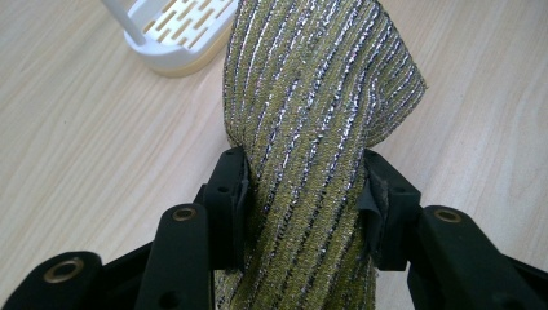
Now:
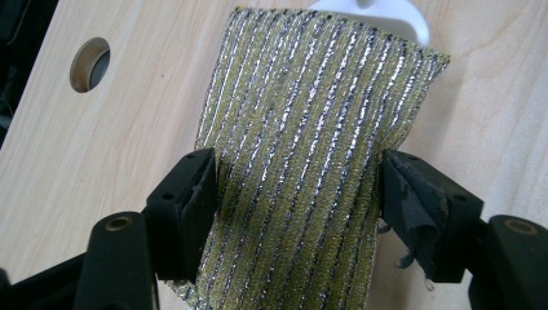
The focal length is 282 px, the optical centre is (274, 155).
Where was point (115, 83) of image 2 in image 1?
out of view
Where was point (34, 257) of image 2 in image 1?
out of view
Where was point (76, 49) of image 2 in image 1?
out of view
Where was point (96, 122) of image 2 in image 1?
out of view
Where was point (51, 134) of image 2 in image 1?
out of view
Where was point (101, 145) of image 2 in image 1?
out of view
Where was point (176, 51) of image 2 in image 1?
out of view
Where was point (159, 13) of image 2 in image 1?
out of view
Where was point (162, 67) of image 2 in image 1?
out of view
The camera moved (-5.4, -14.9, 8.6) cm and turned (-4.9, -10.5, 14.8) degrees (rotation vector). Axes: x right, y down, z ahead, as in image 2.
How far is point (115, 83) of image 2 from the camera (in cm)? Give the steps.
In image 1: out of view, so can't triangulate
Estimated depth ~ 21.2 cm
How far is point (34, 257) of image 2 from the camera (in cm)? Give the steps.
In image 1: out of view, so can't triangulate
Estimated depth ~ 21.1 cm
